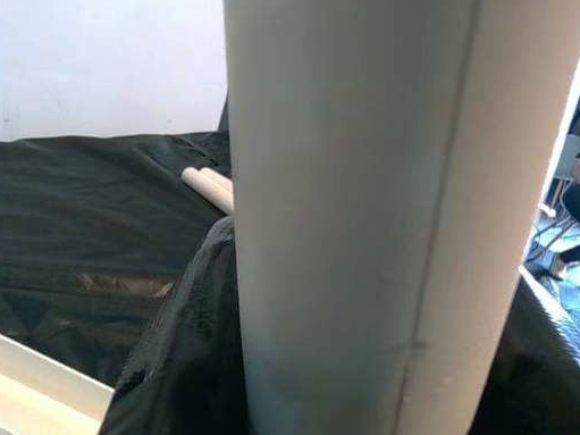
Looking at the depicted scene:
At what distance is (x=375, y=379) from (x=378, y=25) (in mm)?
38

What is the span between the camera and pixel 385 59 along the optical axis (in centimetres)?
4.5

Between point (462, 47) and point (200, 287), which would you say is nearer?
point (462, 47)

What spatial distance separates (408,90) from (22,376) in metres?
0.351

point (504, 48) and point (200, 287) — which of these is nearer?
point (504, 48)

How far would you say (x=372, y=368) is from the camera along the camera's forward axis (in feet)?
0.173

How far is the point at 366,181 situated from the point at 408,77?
1.2cm

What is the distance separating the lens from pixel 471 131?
0.159 ft

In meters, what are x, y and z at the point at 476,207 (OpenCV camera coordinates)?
(0.021, -0.001, 0.053)

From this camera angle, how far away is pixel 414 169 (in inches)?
1.95

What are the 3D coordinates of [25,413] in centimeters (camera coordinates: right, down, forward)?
(-16.1, 12.0, 28.5)

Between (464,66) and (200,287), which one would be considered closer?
(464,66)

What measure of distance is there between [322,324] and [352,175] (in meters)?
0.017

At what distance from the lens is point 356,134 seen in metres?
0.049

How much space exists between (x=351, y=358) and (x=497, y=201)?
0.081ft

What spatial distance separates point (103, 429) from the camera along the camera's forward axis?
55 millimetres

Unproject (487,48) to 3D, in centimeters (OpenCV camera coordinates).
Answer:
(1.9, -1.7, 4.5)

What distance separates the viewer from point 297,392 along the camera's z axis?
0.056 metres

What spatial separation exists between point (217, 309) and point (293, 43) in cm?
3.5

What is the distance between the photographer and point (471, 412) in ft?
0.198

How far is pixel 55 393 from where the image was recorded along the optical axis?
1.012ft
